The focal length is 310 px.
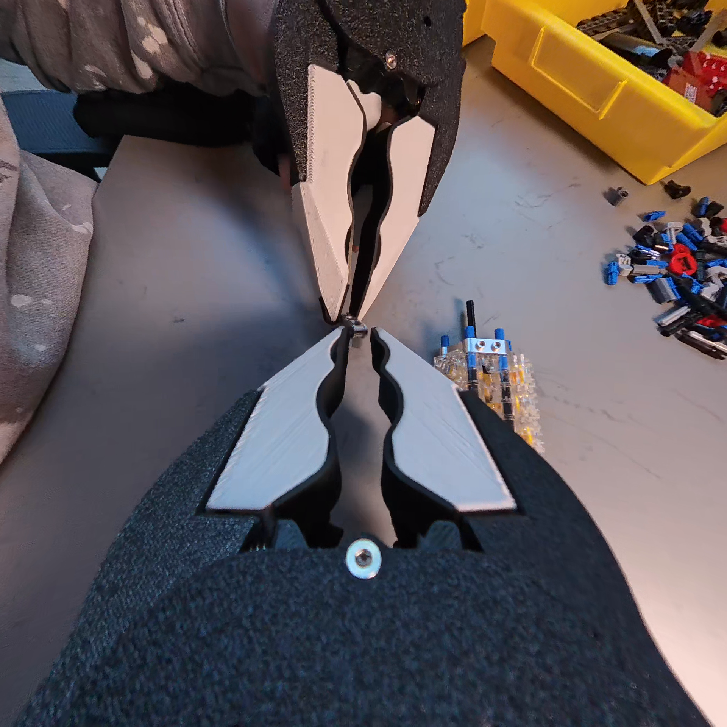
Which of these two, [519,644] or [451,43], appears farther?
[451,43]

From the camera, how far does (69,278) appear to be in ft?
0.604

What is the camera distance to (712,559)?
14.6 centimetres

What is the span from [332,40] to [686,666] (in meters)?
0.296

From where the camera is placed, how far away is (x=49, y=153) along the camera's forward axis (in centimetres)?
29.0

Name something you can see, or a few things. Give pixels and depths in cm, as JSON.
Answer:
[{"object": "yellow bin", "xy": [590, 91], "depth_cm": 22.2}]

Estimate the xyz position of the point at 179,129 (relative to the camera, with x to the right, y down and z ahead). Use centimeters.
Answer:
(-14.3, -18.2, 23.8)

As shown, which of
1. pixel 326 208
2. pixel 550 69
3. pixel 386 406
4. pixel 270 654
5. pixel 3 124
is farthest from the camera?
pixel 550 69

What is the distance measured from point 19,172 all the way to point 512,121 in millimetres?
358

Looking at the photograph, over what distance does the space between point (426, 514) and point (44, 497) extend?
0.195 m

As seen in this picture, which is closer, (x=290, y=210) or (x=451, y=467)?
(x=451, y=467)

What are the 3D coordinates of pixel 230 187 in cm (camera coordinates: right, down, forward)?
(-10.1, -13.3, 23.0)

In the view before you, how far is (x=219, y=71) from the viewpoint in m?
0.212

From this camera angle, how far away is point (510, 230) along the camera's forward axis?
21.8 cm

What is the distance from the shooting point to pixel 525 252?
211 millimetres

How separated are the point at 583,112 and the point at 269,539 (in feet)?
1.127

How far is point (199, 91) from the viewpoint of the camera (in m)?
0.240

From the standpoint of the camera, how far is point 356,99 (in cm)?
12.7
